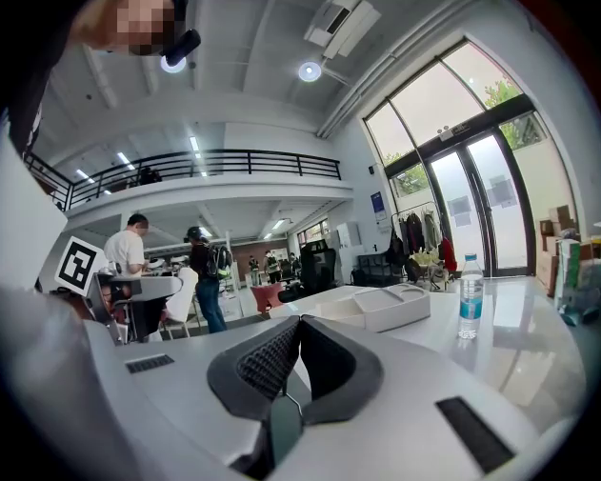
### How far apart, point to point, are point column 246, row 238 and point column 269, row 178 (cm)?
Approx. 315 centimeters.

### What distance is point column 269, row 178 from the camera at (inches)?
Approx. 116 inches.

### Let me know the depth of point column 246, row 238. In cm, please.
Approx. 545 centimeters.

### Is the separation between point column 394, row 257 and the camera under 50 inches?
No.

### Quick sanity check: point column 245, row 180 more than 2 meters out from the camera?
Yes.

